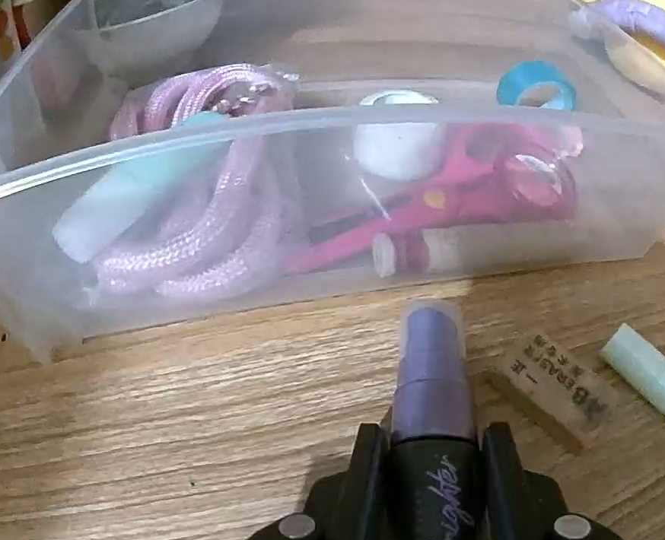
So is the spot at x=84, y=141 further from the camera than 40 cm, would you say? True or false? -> false
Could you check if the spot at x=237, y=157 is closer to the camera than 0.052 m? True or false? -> false
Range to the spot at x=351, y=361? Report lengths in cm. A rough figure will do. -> Estimated at 15 cm.
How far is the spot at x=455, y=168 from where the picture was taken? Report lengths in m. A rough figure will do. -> The spot at x=455, y=168 sits about 0.12 m away.
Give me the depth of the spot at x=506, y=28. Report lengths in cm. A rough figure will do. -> Roughly 24 cm.
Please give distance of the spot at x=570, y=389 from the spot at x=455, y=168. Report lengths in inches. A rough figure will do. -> ~3 in
